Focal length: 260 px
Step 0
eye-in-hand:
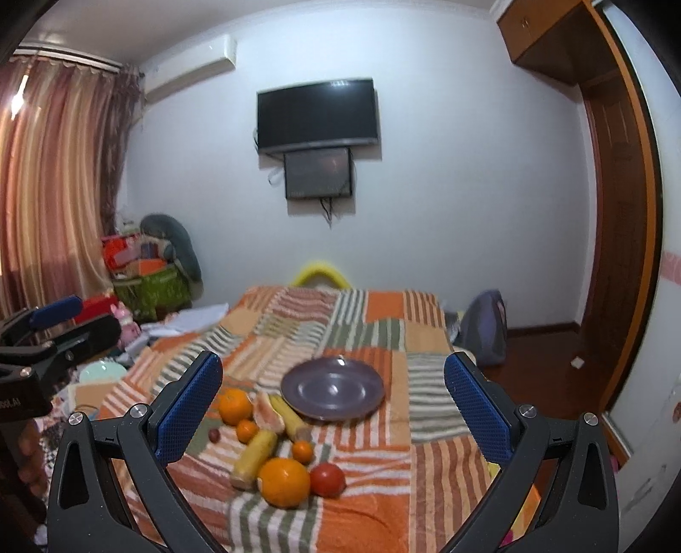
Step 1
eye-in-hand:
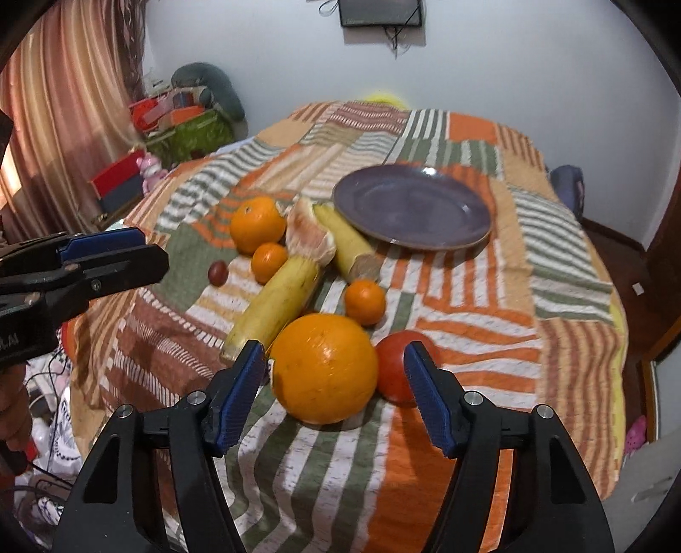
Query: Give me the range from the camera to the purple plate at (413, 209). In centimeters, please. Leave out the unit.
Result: 29.5
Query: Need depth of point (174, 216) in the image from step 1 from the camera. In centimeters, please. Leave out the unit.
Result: 35.3
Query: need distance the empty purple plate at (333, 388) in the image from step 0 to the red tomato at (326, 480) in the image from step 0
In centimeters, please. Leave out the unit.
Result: 21.9
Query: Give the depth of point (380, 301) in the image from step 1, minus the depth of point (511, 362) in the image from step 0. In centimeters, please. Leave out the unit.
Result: -112.8
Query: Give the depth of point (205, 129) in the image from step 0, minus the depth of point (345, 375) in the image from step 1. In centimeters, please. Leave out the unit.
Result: 133.1
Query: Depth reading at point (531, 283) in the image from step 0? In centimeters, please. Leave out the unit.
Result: 145.2
